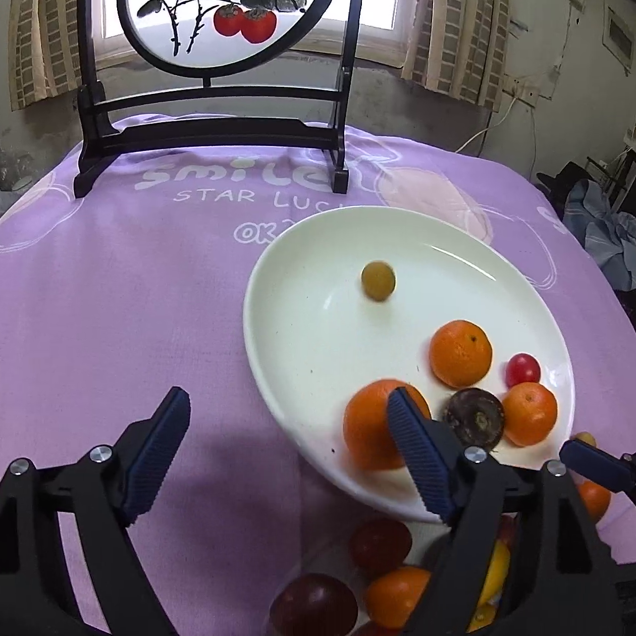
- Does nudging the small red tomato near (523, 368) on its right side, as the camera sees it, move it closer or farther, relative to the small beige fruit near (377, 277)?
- closer
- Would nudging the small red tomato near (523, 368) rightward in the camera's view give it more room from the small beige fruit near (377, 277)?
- yes
